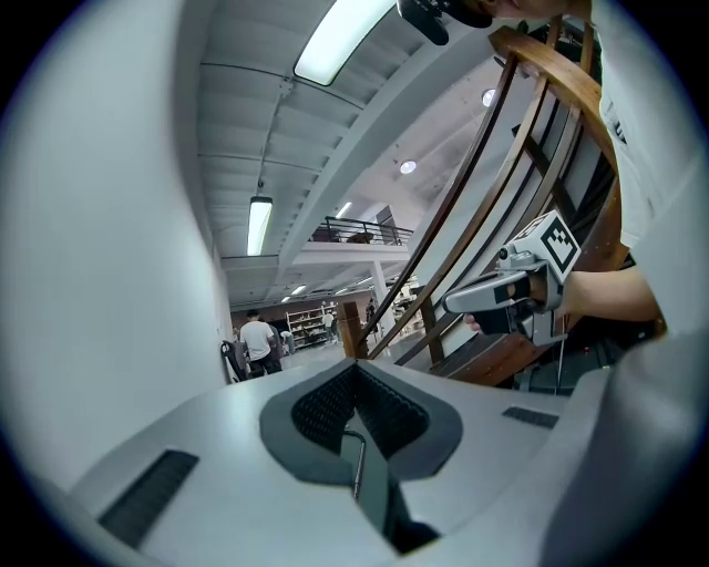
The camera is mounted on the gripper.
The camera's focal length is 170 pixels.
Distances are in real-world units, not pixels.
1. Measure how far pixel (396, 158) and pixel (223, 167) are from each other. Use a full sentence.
Pixel (223, 167) lies at a distance from pixel (396, 158) of about 5.76 m.
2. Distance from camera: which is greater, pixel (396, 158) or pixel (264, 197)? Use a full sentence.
Of the pair pixel (396, 158) and pixel (264, 197), the one farther out is pixel (396, 158).
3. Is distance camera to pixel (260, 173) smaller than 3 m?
Yes
